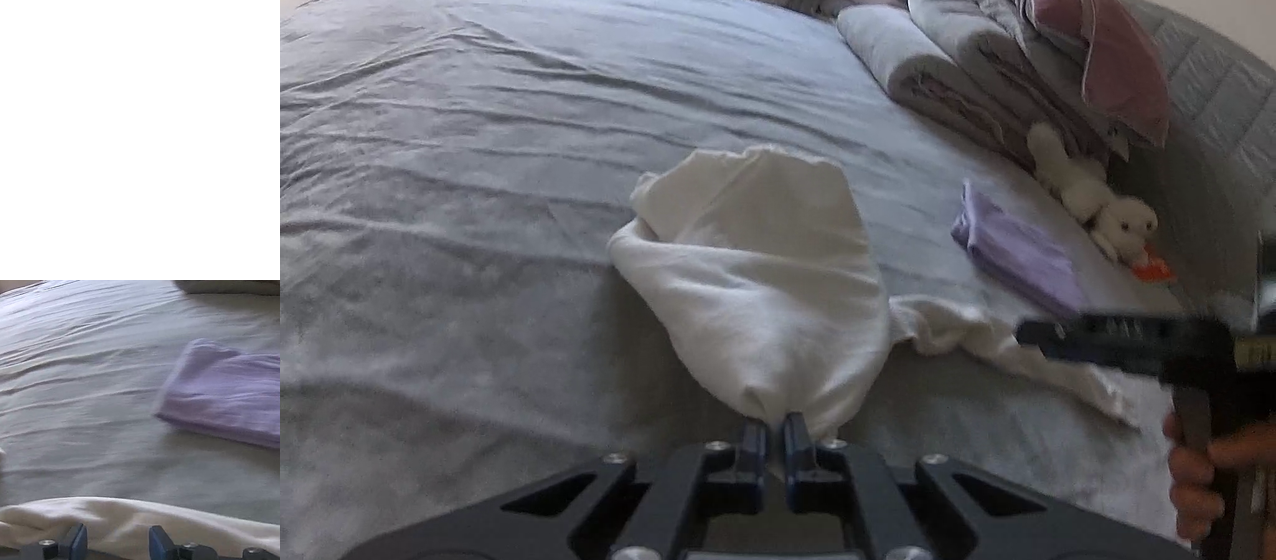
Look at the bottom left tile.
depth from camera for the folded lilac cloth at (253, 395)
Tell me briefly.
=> It's roughly 11.5 inches from the lens.
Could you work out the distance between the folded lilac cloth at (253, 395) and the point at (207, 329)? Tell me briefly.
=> My estimate is 8.9 inches.
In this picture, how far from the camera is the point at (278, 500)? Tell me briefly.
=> I'd say 8.2 inches.
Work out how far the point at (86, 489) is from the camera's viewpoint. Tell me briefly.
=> Approximately 9.8 inches.
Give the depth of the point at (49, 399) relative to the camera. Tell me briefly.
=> Close to 15.0 inches.
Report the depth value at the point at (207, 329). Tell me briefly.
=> Somewhere near 18.8 inches.
